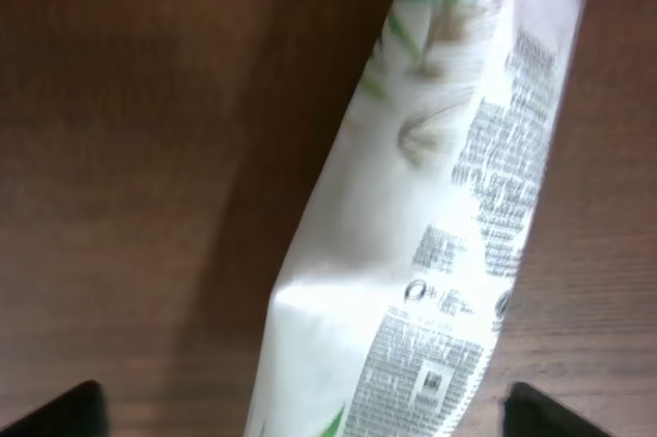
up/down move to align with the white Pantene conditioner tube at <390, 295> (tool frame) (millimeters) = up 23
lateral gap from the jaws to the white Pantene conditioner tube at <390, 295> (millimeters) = right 19
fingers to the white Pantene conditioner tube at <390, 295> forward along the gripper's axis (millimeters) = 9
